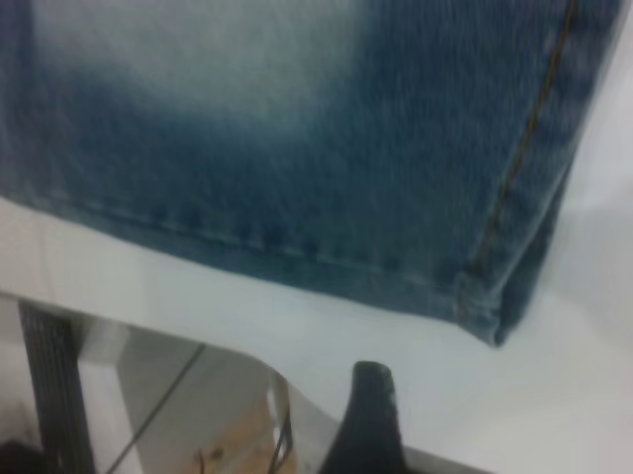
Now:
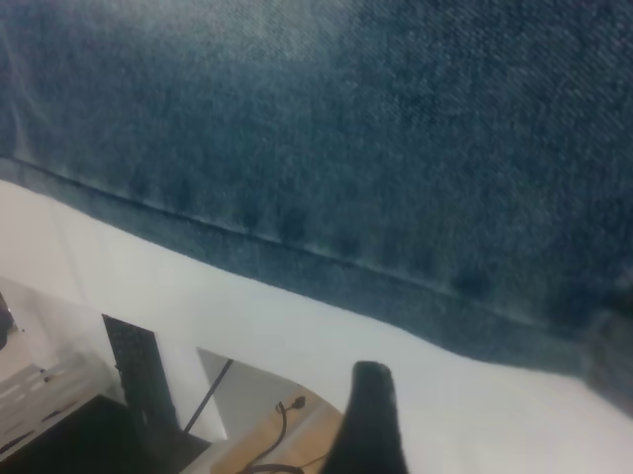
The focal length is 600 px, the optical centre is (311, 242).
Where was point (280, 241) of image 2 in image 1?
[264, 247]
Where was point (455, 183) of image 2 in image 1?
[377, 209]
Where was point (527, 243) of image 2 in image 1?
[416, 244]
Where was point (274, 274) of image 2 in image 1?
[258, 270]
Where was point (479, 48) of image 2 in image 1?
[391, 137]
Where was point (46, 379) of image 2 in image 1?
out of view
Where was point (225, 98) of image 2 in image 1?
[234, 154]
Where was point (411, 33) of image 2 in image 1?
[355, 125]
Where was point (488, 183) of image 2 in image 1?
[395, 209]
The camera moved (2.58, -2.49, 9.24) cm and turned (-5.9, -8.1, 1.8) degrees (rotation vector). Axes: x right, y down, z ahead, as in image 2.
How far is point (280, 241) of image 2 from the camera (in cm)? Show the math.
Match in image 1: (264, 247)
Lens distortion: small
Without the rotation = (264, 247) rotated by (5.9, 8.1, -1.8) degrees = (348, 185)
Shift in x = 348 - 280 = 68 px
Pixels from centre = 348 - 311 = 37 px
Depth = (focal length * move right - pixels from centre * move ahead) / shift = (600 * 2.58 - 37 * 9.24) / 68 = (1548 - 341.88) / 68 = 1206.12 / 68 = 17.7 cm
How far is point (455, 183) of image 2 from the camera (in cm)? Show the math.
Match in image 1: (377, 209)
Lens distortion: small
Without the rotation = (377, 209) rotated by (5.9, 8.1, -1.8) degrees = (464, 141)
Shift in y = 141 - 183 = -42 px
Pixels from centre = 141 - 242 = -101 px
Depth = (focal length * move down - pixels from centre * move ahead) / shift = (600 * (-2.49) - (-101) * 9.24) / (-42) = (-1494 - (-933.24)) / (-42) = -560.76 / (-42) = 13.4 cm
